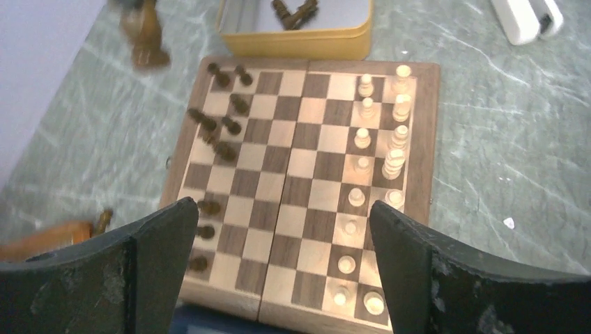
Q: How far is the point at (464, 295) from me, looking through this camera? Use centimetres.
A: about 6.7 cm
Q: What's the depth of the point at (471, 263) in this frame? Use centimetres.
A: about 7.3 cm
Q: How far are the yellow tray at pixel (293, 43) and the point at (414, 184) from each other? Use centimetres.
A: about 20.7 cm
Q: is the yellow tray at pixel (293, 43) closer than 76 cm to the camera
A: yes
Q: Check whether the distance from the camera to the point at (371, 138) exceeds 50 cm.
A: no
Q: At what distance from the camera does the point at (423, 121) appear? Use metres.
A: about 0.306 m
